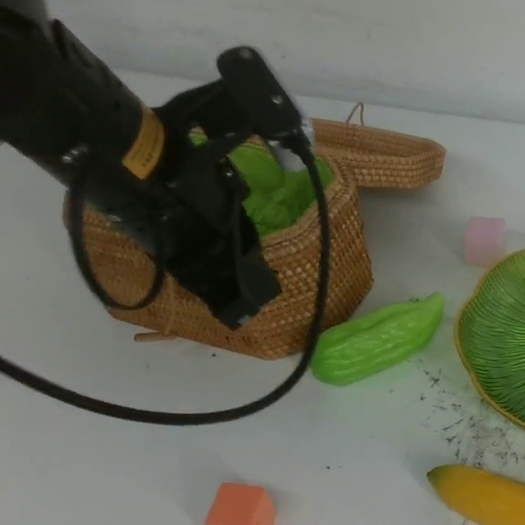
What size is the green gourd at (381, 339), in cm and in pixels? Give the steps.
Actual size ≈ 12.0 cm
Edges: (311, 366), (442, 316)
Size in pixels = √((442 - 311)² + (366 - 316)²) = 140 px
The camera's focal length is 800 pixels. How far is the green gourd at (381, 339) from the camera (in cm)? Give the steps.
Depth = focal length × actual size / size in pixels = 800 × 12.0 / 140 = 68.6 cm
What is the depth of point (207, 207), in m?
0.425
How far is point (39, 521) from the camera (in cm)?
63.5
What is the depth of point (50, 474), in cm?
66.9
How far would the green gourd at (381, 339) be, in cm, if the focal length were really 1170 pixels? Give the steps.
Depth = focal length × actual size / size in pixels = 1170 × 12.0 / 140 = 100.3 cm
